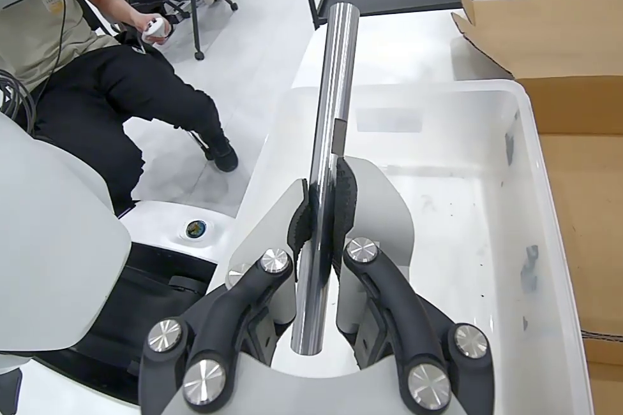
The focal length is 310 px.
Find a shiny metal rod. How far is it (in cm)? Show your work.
Location: (342, 19)
Opposite edges: (307, 354), (349, 4)
Apparent span = √((349 - 307)² + (354 - 4)²) = 353 px
Real span ≈ 14.1 cm
Distance from the camera = focal length × real span / apparent span = 310 × 14.1 / 353 = 12.4 cm
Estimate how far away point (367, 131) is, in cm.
29.8
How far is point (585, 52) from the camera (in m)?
0.293
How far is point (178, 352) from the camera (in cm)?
6.9
